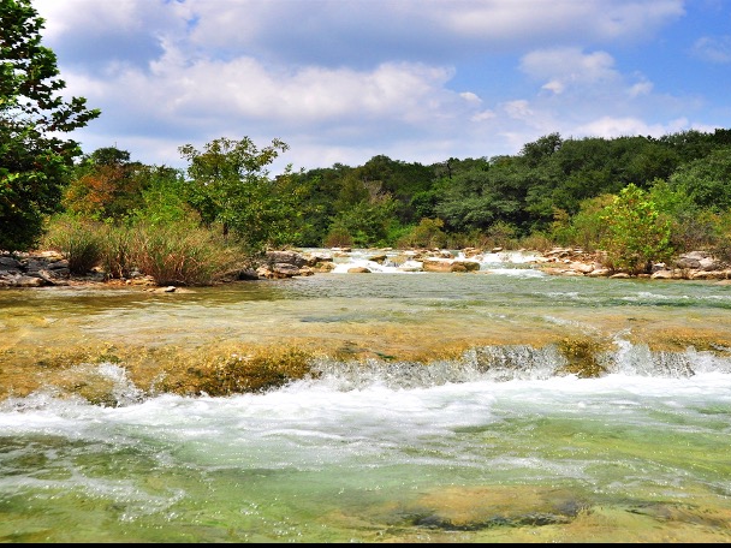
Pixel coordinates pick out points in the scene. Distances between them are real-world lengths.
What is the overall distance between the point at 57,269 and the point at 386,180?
5987cm

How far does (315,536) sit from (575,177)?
5113cm

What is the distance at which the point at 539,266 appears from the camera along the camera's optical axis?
1051 inches

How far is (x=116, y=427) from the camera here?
5.05 metres

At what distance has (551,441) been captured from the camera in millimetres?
4503

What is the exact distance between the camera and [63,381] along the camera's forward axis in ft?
19.2

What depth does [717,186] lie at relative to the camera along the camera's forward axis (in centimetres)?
3714

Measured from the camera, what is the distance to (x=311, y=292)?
14312 millimetres

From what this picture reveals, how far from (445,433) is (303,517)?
73.6 inches

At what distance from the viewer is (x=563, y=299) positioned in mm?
12383

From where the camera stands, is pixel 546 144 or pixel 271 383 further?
pixel 546 144

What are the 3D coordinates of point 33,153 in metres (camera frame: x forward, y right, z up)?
(13.75, -7.04, 2.58)

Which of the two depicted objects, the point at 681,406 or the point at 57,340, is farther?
the point at 57,340

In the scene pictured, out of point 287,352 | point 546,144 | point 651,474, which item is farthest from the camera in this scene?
point 546,144

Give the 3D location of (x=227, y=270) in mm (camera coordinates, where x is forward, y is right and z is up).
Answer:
(16539, -3585, 79)

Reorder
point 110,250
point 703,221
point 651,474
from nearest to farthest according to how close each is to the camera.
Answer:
point 651,474 → point 110,250 → point 703,221

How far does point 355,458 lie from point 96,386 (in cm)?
286

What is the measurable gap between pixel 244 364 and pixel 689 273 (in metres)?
17.8

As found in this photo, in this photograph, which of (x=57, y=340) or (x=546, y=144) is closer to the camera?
(x=57, y=340)

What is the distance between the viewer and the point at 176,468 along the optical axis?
4102 mm

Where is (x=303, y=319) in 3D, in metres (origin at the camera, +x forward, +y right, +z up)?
(8.80, -0.86, -0.64)

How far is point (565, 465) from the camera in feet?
12.8

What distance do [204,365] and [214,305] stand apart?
14.8 ft
